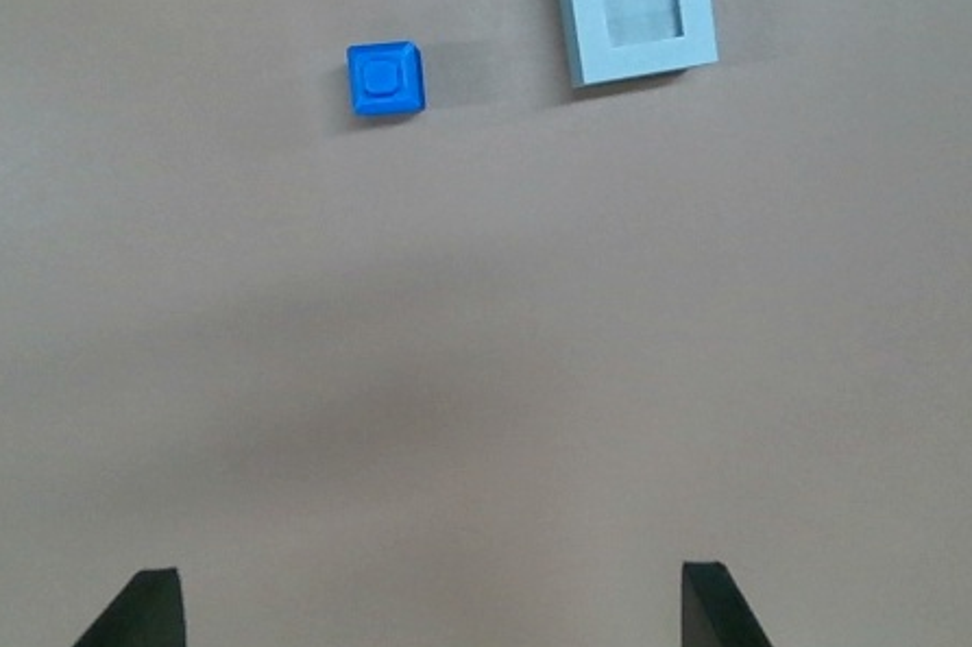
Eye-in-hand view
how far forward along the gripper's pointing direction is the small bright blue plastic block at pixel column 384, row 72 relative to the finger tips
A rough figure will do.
42 cm
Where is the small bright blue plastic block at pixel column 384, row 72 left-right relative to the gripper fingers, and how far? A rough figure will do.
left: 6 cm
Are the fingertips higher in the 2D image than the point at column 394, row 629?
yes
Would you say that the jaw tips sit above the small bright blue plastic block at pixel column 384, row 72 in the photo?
no
